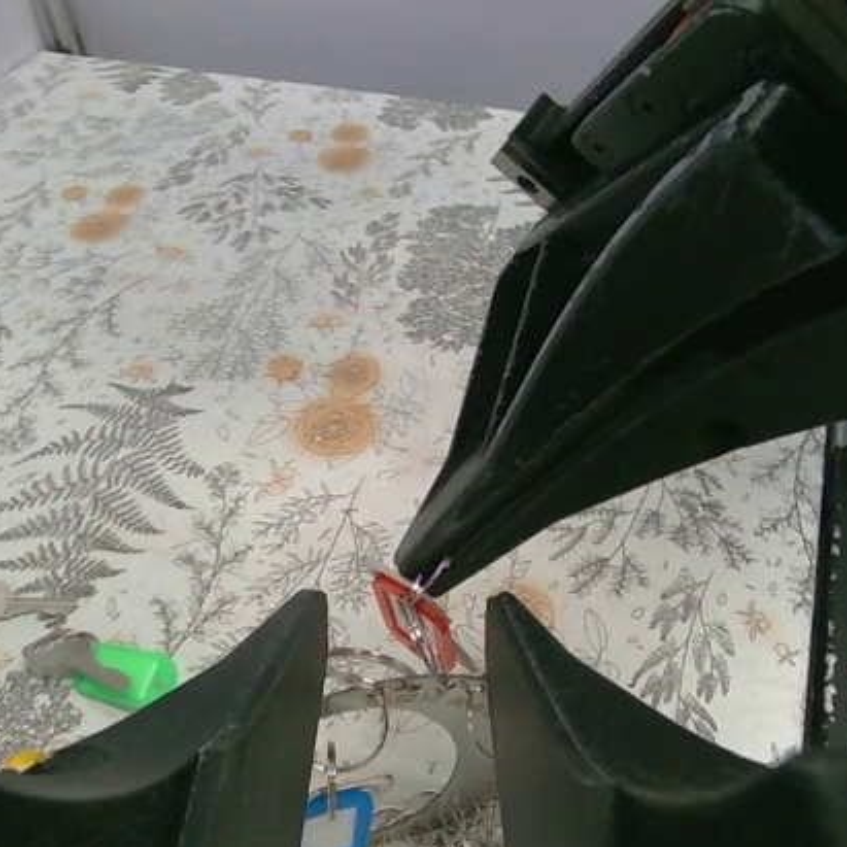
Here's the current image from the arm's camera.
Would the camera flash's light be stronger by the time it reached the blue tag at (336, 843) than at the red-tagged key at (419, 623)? no
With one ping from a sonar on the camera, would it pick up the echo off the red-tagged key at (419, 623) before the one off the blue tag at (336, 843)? yes
